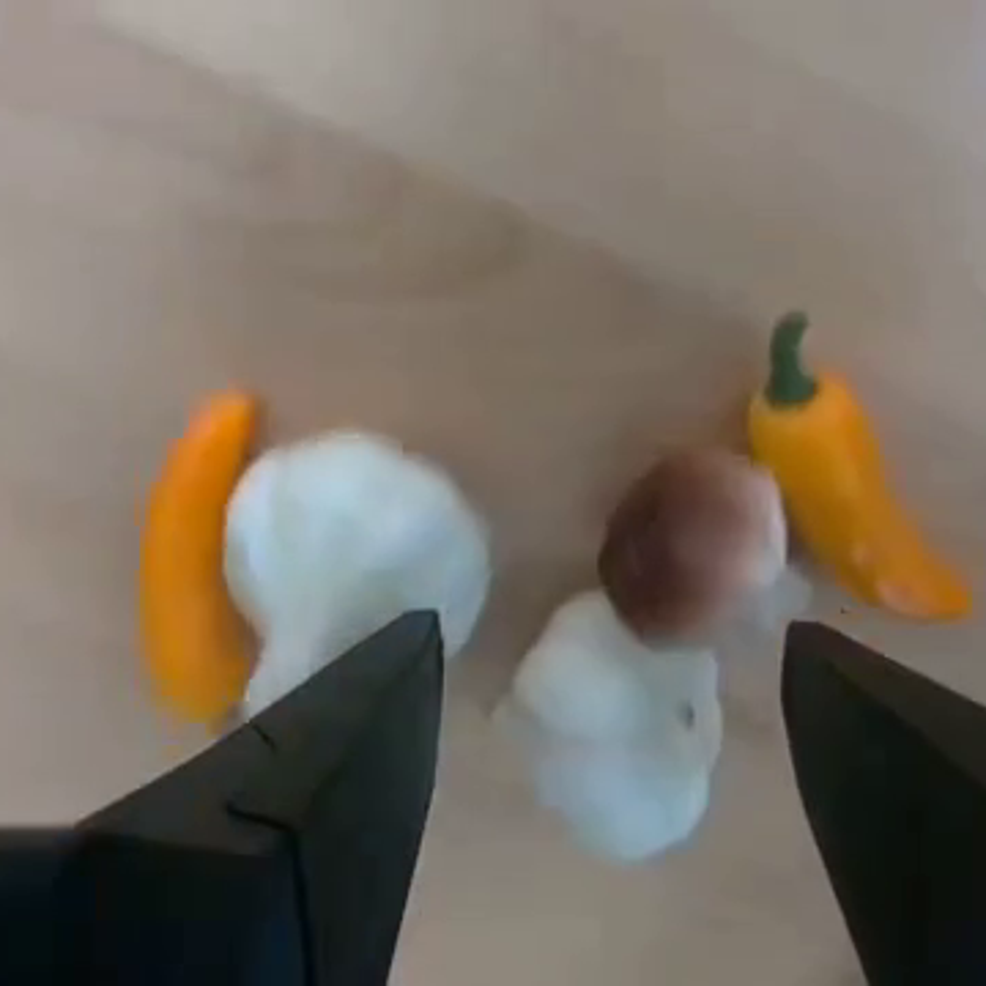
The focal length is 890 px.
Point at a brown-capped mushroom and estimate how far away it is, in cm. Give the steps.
Position in the image: (694, 535)
Endpoints: (622, 616), (761, 469)
Span in the image = sqrt((761 - 622)^2 + (616 - 469)^2) = 202 px
True span: about 2.4 cm
Depth = focal length * true span / span in the image = 890 * 2.4 / 202 = 10.6 cm
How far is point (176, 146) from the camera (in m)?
0.104
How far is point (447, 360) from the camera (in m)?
0.117
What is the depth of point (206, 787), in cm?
6.3
